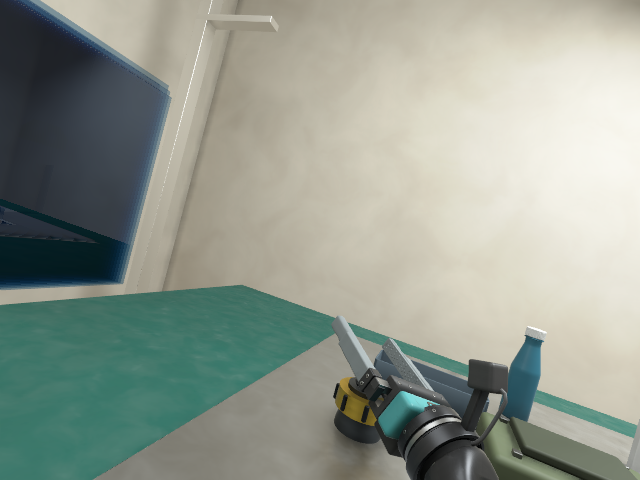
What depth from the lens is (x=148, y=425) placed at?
388 millimetres

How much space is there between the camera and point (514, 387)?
662 mm

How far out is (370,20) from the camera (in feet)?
6.502

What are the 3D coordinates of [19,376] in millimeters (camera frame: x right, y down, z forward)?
(-362, 164, 413)

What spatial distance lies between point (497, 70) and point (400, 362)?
182.7 cm

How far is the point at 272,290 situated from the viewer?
81.16 inches

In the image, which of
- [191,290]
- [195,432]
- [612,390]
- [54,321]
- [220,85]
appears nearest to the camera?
[195,432]

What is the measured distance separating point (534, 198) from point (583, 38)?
78.3 centimetres

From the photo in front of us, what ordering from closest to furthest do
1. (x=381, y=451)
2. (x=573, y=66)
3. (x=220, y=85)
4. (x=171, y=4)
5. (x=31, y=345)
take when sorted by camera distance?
(x=381, y=451), (x=31, y=345), (x=573, y=66), (x=171, y=4), (x=220, y=85)

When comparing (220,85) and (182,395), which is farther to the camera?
(220,85)

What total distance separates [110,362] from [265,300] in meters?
0.655

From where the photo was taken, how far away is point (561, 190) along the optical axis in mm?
1597

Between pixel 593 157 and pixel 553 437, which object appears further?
pixel 593 157

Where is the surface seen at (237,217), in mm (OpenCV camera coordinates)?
(-526, -143, 2184)

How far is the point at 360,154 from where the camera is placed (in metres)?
1.940

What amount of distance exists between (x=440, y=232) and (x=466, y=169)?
13.56 inches

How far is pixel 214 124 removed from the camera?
2.302m

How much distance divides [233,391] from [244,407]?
6.0 cm

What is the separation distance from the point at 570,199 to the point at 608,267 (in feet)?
1.106

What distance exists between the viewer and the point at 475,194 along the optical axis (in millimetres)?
1721

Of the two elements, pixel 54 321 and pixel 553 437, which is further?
pixel 54 321

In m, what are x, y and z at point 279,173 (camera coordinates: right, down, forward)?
(-0.249, -0.409, 2.106)

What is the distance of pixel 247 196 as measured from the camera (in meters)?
2.171
